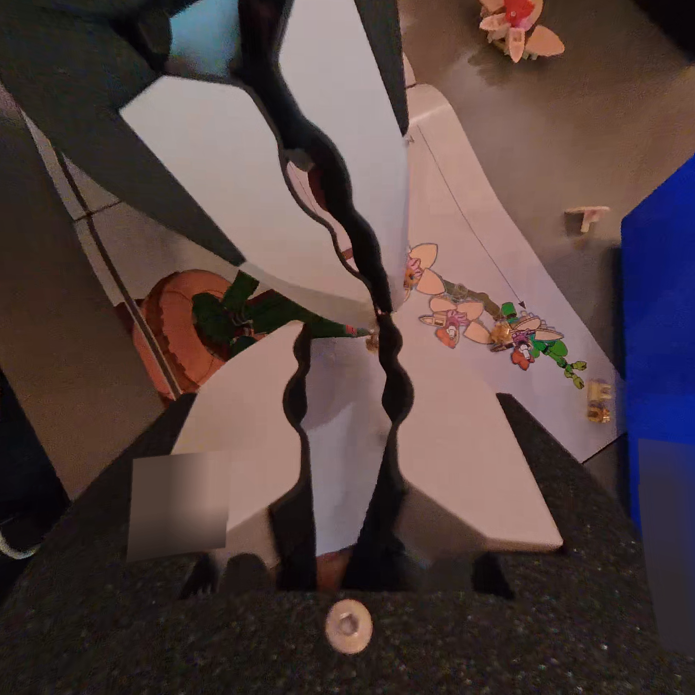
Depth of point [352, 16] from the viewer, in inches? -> 3.9 inches.
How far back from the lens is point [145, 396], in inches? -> 6.2 inches.
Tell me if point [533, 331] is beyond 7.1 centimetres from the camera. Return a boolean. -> True
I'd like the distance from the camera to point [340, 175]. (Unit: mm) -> 112 millimetres.
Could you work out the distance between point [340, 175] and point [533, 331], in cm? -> 11.4 centimetres.
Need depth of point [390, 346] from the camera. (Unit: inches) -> 4.6 inches.
